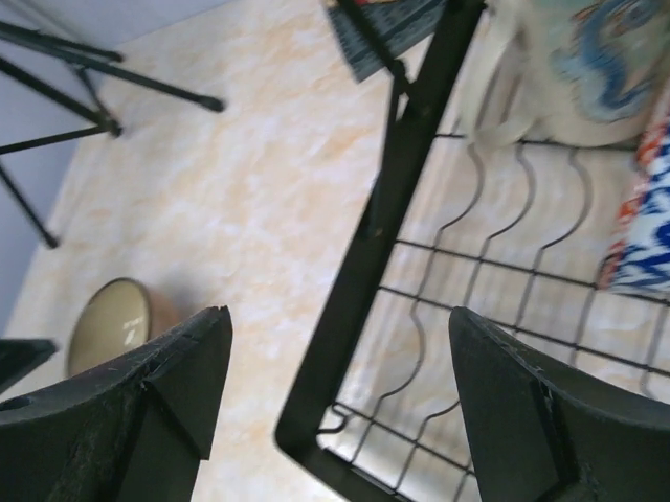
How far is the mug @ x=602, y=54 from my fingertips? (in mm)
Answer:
187mm
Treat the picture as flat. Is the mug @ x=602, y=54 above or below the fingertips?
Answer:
above
